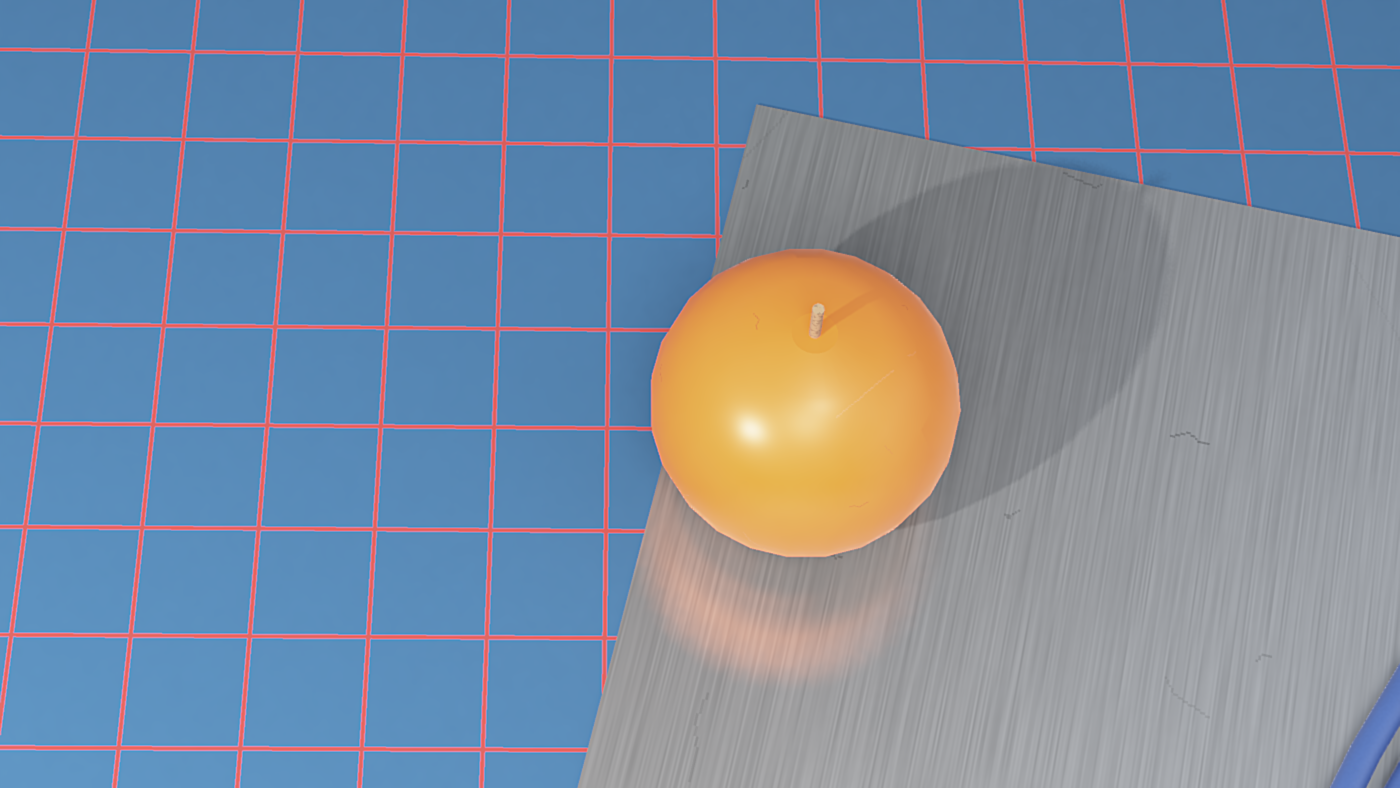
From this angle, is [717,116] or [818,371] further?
[717,116]

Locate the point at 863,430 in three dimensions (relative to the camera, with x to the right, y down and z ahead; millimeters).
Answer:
(34, 8, 515)

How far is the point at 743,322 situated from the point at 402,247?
4.43 inches

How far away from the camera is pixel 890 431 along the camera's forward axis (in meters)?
0.518

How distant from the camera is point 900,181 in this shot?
61.0 centimetres

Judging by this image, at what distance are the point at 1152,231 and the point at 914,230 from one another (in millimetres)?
58

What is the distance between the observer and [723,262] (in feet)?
1.963

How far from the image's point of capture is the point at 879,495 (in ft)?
1.715

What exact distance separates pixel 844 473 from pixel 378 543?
0.113m

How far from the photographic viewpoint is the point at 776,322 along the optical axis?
52.0cm

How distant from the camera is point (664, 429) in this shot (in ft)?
1.750

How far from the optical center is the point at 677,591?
558 mm

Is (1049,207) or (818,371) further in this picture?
(1049,207)

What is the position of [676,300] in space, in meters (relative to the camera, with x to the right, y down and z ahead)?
(-0.006, -0.022, 0.594)

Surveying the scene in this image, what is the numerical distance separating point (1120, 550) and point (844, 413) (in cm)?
8.9

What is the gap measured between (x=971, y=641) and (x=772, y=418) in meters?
0.078

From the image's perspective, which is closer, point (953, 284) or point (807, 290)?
point (807, 290)

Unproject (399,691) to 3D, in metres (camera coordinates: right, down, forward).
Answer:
(-0.066, 0.065, 0.546)

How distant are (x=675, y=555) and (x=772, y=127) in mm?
118

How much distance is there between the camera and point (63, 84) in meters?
0.617

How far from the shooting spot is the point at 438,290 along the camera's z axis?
0.593 metres
